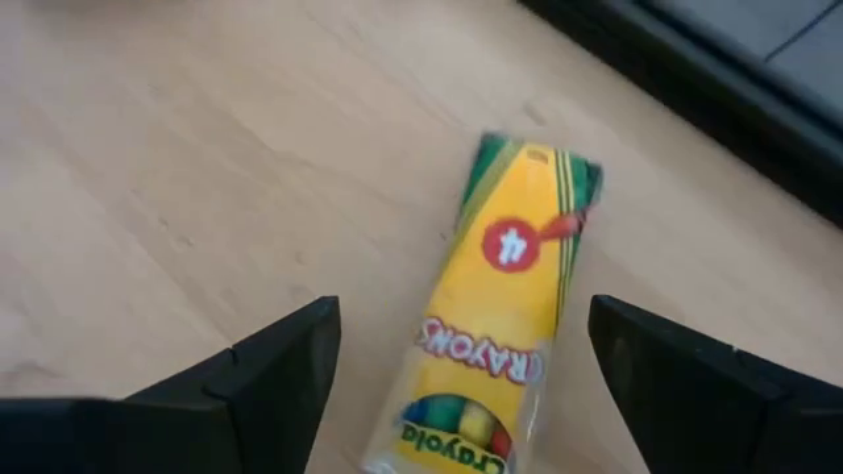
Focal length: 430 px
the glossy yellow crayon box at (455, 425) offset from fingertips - 0.4 centimetres left, 1.5 centimetres down and 2.4 centimetres back
